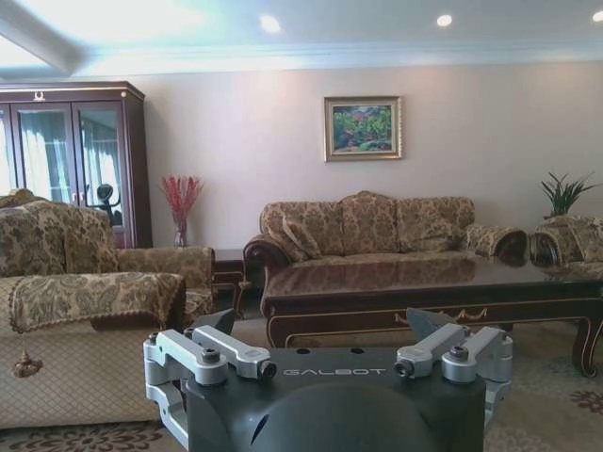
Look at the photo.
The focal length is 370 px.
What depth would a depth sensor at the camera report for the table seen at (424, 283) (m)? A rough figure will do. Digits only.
1.9
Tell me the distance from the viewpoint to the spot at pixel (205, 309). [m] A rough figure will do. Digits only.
2.0
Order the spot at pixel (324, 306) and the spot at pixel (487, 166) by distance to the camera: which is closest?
spot at pixel (324, 306)
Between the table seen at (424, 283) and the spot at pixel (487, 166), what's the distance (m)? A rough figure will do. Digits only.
2.6
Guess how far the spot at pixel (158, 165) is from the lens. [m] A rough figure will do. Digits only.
3.7
